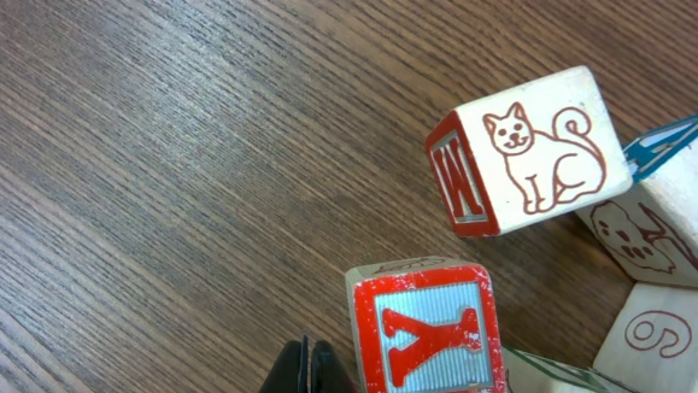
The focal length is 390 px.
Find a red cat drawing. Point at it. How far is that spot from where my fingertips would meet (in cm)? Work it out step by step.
Where the fingertips would meet: at (307, 359), depth ≈ 9.5 cm
Red cat drawing: at (529, 150), depth ≈ 8.3 cm
Forward = object depth − fingertip depth = 8.3 − 9.5 = -1.2 cm
Right of the fingertips ≈ 4.8 cm
Down from the fingertips ≈ -4.9 cm
Straight-line distance = √(forward² + right² + down²) = √((-1.2)² + 4.8² + (-4.9)²) = 7.0 cm
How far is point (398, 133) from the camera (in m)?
0.115
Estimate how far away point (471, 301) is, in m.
0.082
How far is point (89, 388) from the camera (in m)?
0.116
